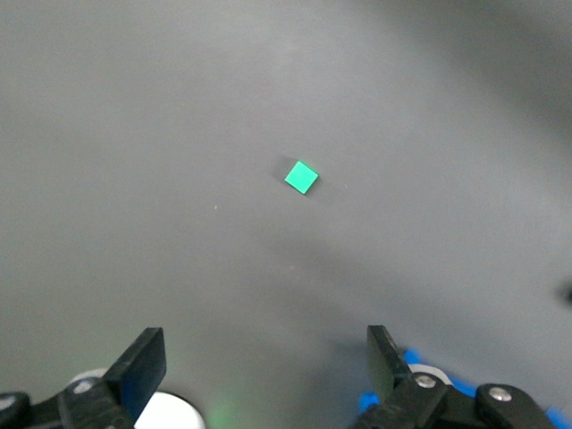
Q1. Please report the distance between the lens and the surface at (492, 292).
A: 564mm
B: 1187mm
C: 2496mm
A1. A

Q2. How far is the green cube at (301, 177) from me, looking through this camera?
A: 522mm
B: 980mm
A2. A

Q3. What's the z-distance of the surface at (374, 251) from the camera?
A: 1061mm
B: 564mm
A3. B

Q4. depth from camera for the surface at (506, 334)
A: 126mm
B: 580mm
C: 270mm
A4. B

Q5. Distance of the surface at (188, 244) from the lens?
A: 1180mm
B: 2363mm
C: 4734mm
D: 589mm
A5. D

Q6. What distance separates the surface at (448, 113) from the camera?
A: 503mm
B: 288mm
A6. A

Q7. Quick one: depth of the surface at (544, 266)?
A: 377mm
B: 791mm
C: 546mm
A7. C

